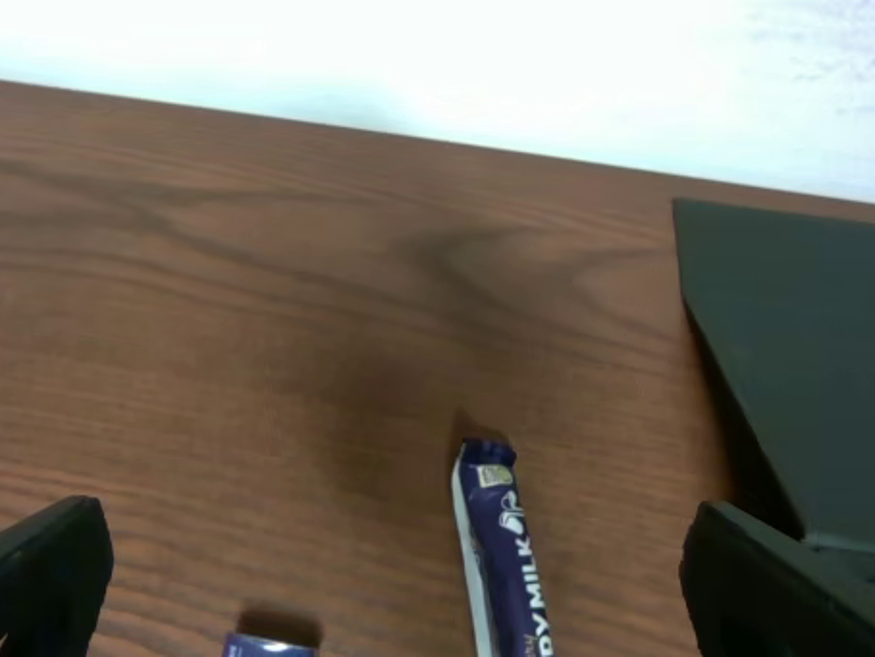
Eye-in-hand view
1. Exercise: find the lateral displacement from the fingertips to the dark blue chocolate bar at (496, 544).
Something like 1.9 inches right.
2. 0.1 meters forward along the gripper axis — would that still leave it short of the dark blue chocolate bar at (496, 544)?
yes
